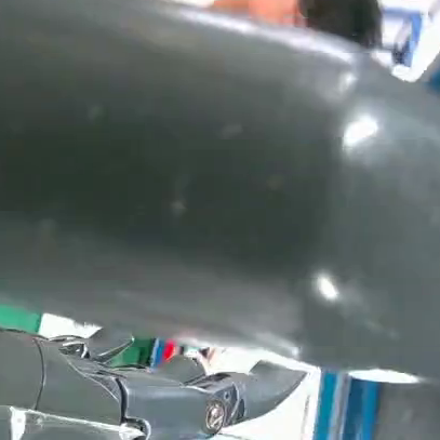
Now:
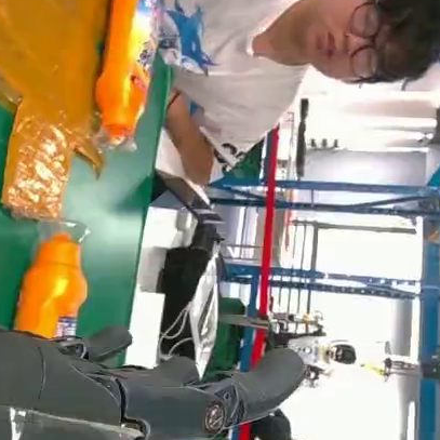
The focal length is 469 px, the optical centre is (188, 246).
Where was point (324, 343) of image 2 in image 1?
hidden
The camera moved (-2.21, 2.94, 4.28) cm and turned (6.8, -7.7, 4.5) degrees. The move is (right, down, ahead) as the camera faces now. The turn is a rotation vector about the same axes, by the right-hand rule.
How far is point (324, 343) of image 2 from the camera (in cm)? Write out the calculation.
Match in image 1: hidden, so can't triangulate
Depth by eye ≈ 428.1 cm
